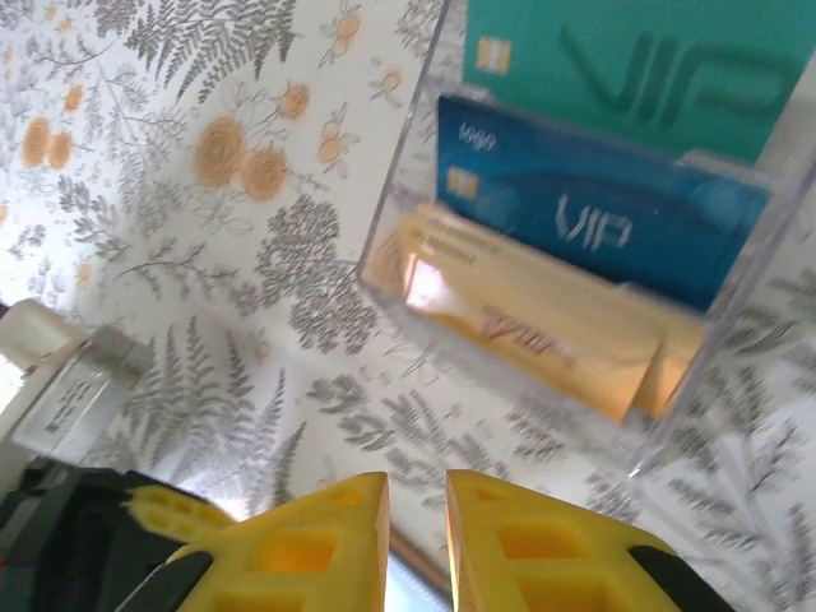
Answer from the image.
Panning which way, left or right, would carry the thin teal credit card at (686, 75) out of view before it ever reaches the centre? Left.
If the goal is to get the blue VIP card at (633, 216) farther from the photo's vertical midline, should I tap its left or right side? Left.
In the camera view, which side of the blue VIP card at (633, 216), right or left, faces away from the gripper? Right.
